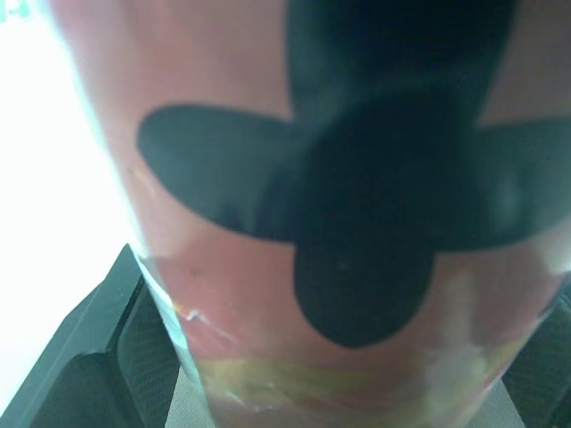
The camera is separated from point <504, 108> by 5.1cm.
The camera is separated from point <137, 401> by 6.3cm.
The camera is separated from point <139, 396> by 6.3cm.
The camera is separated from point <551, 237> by 6.3cm.
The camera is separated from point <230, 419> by 6.7cm.
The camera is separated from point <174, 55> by 4.9cm.
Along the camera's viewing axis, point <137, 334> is 6.3cm out.
